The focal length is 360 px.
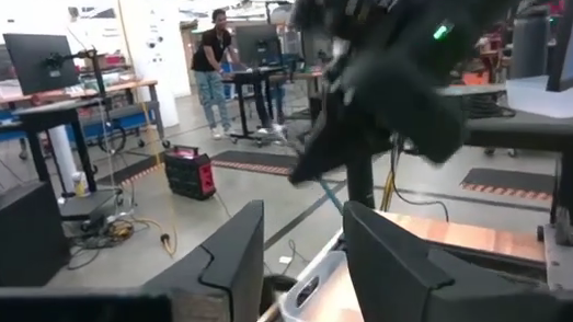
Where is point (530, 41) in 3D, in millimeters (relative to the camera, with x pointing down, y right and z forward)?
(-305, 619, 909)

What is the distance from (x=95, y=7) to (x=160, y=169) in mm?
2911

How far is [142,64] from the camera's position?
5257mm

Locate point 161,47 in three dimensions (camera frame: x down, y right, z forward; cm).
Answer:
(-177.2, -195.5, 541.6)

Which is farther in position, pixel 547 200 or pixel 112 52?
pixel 112 52

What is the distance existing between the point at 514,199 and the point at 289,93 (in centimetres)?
350.1

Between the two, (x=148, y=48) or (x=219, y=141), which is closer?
(x=219, y=141)

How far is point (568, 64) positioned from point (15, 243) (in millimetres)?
2385

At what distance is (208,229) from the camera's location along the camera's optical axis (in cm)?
258.6

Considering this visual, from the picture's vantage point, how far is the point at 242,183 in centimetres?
336.8

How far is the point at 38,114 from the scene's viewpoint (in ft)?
8.275

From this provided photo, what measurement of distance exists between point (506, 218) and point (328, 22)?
2496mm

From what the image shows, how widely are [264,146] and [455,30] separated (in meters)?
4.258

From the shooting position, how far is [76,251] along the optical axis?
95.27 inches

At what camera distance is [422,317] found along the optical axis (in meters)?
0.063

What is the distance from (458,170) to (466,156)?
1.268ft

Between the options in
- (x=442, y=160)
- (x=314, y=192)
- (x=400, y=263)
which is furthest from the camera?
(x=314, y=192)

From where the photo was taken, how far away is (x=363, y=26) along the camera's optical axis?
21.5cm

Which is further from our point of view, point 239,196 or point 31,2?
point 31,2

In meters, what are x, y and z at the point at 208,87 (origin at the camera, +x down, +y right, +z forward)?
(-0.988, -1.042, 4.678)

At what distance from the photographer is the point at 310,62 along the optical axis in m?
5.181

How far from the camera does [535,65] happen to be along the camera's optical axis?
924 mm

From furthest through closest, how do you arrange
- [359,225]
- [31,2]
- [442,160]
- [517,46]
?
[31,2] → [517,46] → [442,160] → [359,225]
